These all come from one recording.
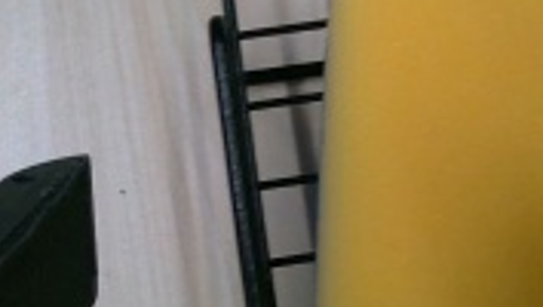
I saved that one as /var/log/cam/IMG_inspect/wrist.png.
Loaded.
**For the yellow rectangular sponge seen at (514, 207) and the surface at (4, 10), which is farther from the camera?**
surface at (4, 10)

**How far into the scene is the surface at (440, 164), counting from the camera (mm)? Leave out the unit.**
120

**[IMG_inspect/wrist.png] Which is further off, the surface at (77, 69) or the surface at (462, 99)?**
surface at (77, 69)

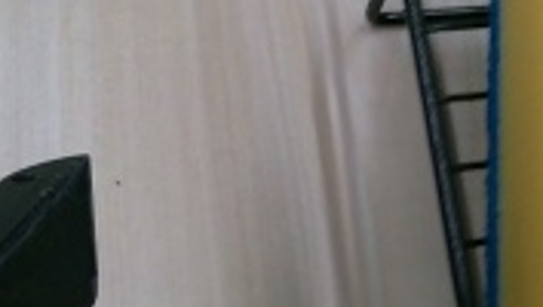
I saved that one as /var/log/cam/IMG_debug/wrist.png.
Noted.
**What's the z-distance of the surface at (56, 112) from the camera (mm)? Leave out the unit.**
187

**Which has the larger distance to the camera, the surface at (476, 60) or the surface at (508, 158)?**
surface at (476, 60)

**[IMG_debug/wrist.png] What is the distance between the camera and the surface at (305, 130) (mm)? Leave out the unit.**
191

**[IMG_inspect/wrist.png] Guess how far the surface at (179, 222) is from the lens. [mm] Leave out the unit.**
180

